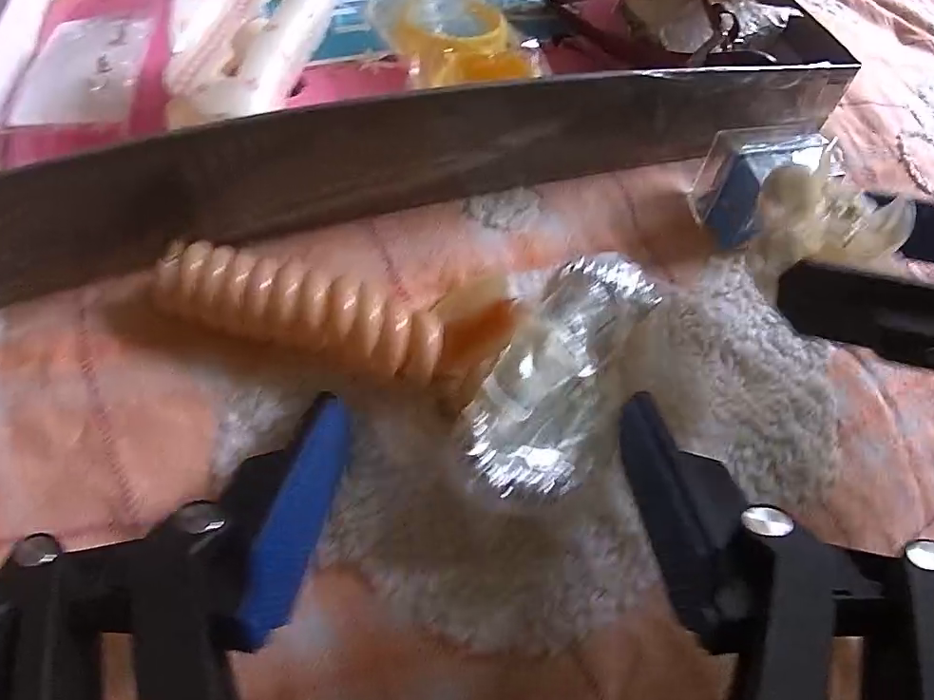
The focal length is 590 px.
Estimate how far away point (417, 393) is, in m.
0.125
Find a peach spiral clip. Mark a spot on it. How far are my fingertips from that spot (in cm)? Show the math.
Where the fingertips would meet: at (478, 418), depth: about 13.1 cm
Peach spiral clip: at (351, 322), depth: about 11.3 cm
Forward = object depth - fingertip depth = 11.3 - 13.1 = -1.8 cm
Right of the fingertips: about -2.5 cm
Down from the fingertips: about -2.4 cm
Distance = sqrt(forward^2 + right^2 + down^2) = sqrt((-1.8)^2 + (-2.5)^2 + (-2.4)^2) = 3.9 cm
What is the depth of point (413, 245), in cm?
14.5
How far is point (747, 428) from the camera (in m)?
0.137
